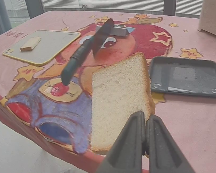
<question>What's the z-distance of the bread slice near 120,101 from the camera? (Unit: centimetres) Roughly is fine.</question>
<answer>11cm</answer>
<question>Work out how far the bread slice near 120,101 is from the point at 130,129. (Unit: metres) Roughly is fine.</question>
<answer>0.03m</answer>
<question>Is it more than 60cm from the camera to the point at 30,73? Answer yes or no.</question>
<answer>no</answer>
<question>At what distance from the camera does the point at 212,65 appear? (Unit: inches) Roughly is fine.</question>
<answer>10in</answer>
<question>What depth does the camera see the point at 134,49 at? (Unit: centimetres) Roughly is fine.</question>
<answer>36cm</answer>
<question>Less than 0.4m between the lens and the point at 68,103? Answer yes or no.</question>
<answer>yes</answer>
